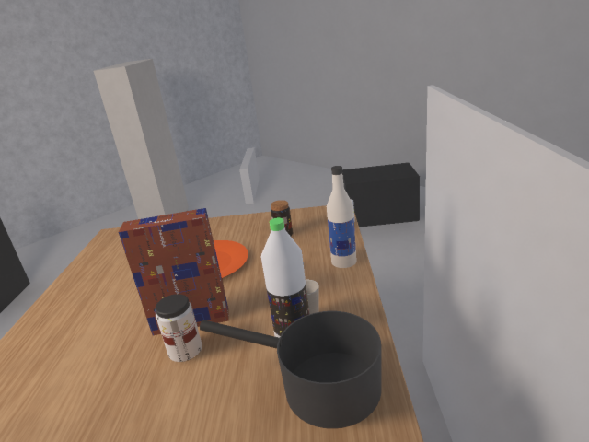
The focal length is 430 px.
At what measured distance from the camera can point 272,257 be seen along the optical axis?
0.880 m

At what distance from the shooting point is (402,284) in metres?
2.631

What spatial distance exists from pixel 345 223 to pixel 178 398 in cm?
61.6

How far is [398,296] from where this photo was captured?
2536 mm

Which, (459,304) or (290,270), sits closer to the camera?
(290,270)

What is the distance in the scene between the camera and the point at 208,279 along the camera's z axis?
1044 mm

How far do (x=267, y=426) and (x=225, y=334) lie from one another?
19.0 cm

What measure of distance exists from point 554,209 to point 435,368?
1222 millimetres

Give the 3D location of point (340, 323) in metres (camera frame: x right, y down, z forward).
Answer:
(0.097, 0.220, 0.914)

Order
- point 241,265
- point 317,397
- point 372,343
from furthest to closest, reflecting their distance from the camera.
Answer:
point 241,265 > point 372,343 > point 317,397

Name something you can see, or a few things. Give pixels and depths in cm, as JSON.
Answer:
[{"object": "pot", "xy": [323, 360], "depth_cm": 93.4}, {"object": "bottle", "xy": [283, 277], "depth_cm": 88.9}, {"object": "jar", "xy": [179, 327], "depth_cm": 94.1}]

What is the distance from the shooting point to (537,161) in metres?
0.831

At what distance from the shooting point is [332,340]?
93.7 centimetres

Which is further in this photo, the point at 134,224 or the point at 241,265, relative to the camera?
the point at 241,265

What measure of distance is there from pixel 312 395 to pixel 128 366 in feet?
1.591

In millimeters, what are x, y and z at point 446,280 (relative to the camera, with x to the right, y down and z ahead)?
(542, 211, 1518)

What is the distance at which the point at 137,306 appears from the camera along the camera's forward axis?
121.3cm

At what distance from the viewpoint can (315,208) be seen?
167.9 cm
